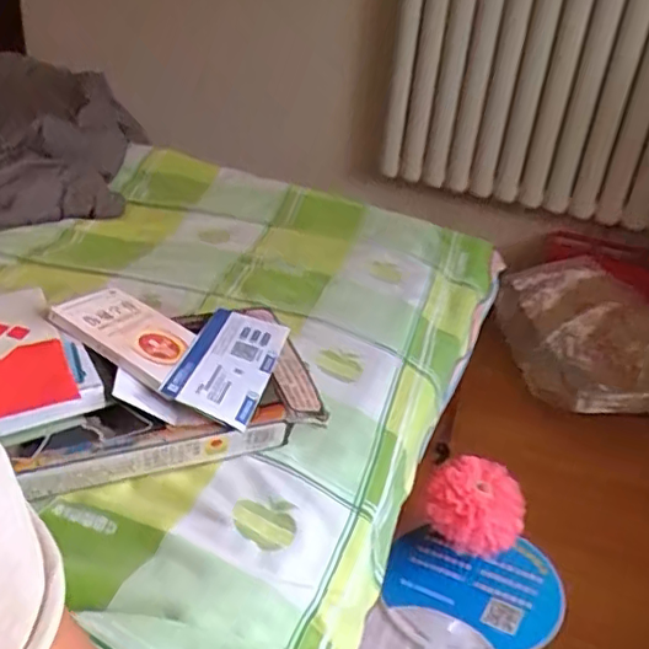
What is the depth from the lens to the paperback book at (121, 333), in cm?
79.2
